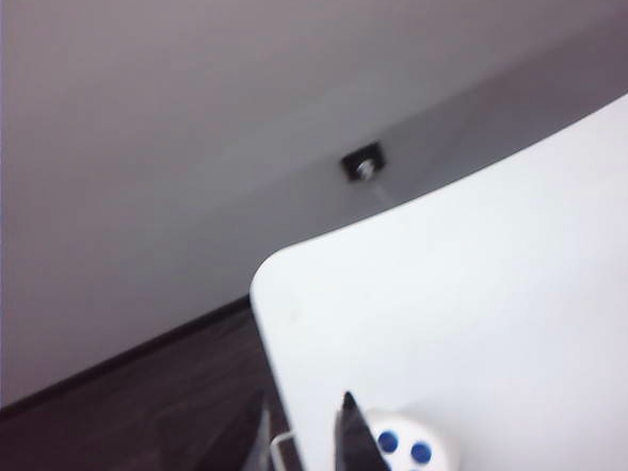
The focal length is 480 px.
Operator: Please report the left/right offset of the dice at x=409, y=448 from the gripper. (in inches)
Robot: 2.0 right
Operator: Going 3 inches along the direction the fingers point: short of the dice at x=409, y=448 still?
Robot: Yes
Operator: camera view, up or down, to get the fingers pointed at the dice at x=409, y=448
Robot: down
